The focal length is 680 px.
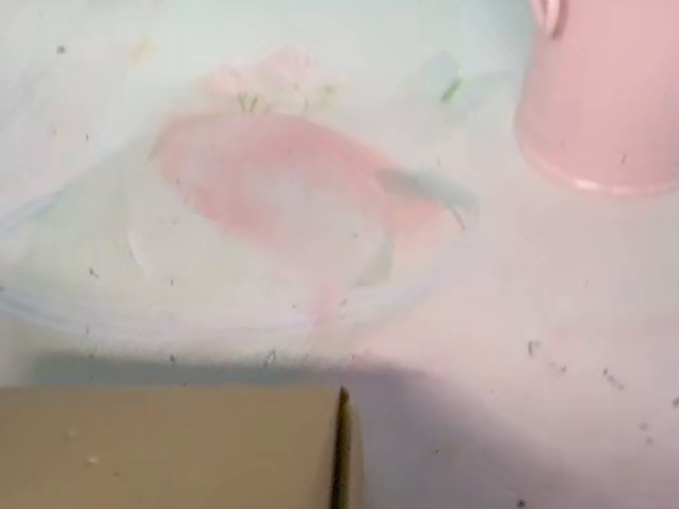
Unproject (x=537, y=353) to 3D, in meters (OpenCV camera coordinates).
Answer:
(0.079, 0.041, 0.302)

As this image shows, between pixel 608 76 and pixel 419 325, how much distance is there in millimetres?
111

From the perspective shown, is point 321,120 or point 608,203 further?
point 321,120

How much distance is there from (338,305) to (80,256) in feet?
0.482

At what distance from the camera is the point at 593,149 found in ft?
1.092

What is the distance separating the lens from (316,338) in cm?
31.7

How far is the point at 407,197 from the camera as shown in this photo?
14.17 inches

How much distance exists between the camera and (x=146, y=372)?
1.038 ft

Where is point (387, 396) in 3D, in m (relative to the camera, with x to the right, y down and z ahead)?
(0.019, 0.058, 0.296)

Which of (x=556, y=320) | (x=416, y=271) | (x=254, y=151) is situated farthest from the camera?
(x=254, y=151)

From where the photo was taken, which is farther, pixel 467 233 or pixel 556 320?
pixel 467 233

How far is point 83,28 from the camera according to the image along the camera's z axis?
0.486 metres

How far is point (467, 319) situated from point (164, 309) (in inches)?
5.60

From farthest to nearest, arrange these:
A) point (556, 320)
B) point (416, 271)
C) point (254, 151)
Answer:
1. point (254, 151)
2. point (416, 271)
3. point (556, 320)

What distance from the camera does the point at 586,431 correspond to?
280mm

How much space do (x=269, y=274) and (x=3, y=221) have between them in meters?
0.172

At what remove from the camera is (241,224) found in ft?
1.193

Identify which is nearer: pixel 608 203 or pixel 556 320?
pixel 556 320

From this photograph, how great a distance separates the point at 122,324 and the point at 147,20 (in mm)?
227

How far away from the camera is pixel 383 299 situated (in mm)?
326

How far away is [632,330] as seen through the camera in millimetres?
304

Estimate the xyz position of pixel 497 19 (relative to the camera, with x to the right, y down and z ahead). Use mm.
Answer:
(78, -111, 424)

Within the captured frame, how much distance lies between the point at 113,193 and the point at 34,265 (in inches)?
2.33
